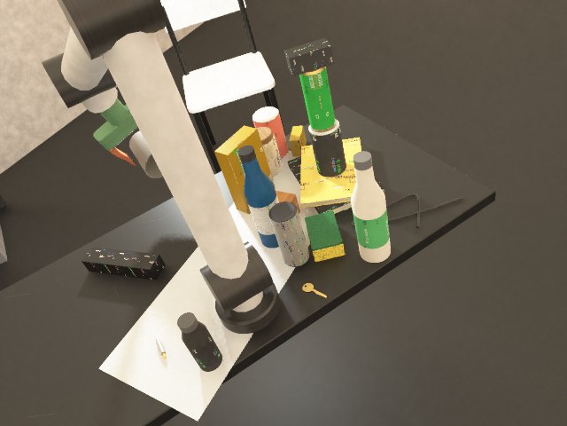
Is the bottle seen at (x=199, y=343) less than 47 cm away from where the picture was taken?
no
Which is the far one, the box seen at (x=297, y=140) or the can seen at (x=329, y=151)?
the box
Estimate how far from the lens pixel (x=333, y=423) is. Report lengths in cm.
154.7 cm
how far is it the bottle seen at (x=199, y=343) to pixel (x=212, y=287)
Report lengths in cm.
8.9 cm
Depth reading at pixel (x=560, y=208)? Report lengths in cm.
197.5 cm
